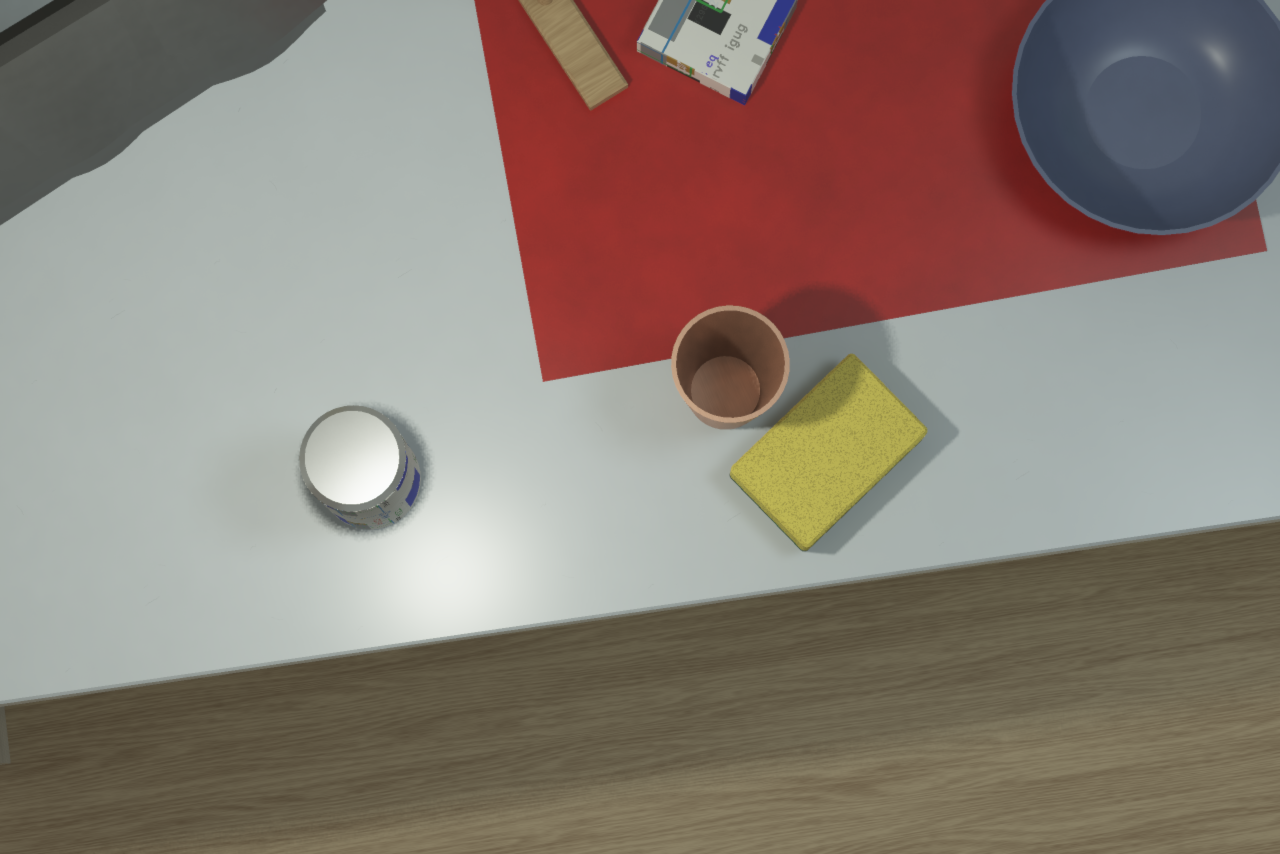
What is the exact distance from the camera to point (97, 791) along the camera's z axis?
2423mm

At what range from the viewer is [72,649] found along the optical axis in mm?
1828

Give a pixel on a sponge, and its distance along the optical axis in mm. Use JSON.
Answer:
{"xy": [827, 452], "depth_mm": 1809}

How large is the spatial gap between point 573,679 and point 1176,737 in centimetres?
52.6

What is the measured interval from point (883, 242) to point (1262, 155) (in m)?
0.254

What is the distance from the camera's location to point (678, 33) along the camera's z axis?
1855 mm

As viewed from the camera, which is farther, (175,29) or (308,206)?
(308,206)

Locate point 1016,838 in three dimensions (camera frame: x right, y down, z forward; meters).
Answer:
(0.325, 0.355, 2.416)

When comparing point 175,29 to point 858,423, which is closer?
point 175,29

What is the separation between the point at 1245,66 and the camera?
1.856 metres

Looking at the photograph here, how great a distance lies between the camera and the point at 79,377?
72.92 inches

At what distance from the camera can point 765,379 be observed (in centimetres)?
181.9

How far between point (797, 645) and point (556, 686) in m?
0.213

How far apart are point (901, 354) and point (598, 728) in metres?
0.688

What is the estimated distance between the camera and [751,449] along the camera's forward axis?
71.28 inches

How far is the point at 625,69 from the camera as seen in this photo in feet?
6.164

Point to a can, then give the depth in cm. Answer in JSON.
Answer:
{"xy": [360, 467], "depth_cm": 172.1}

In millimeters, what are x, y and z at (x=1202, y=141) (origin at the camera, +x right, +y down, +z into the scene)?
(375, -190, 1866)
